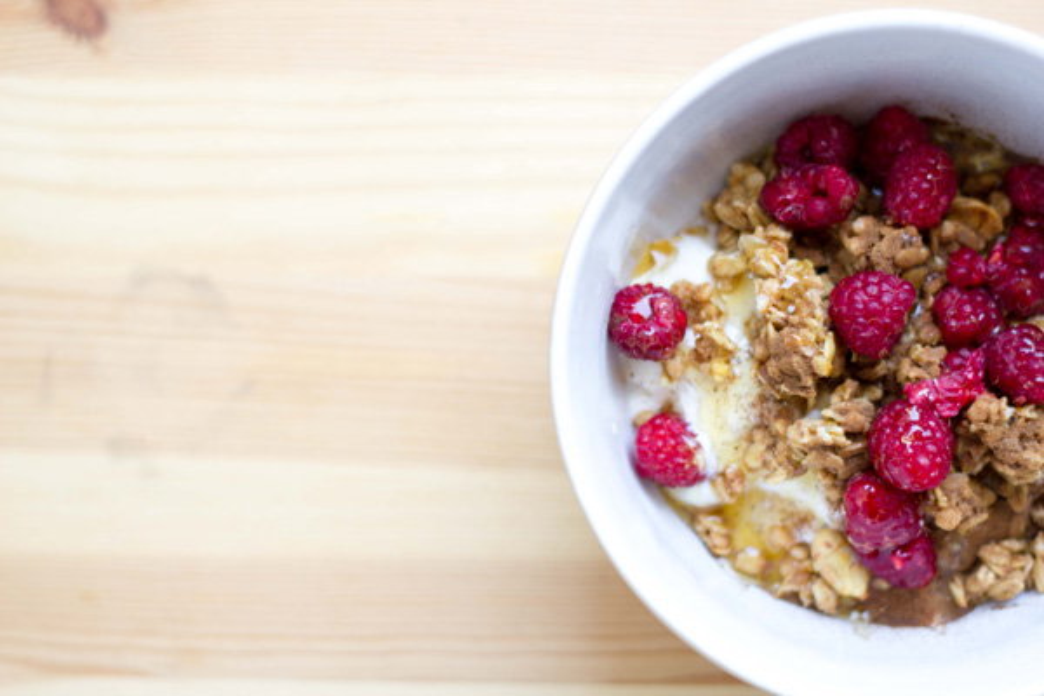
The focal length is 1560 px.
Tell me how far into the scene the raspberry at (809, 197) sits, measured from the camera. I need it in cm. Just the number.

35.7

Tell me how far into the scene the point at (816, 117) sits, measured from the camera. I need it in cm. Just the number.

36.0

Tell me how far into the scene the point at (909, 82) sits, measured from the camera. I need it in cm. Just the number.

35.1

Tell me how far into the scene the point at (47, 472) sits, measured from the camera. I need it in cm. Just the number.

41.9

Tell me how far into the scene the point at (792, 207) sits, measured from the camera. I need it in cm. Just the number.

35.7

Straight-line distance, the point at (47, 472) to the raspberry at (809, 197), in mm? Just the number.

214

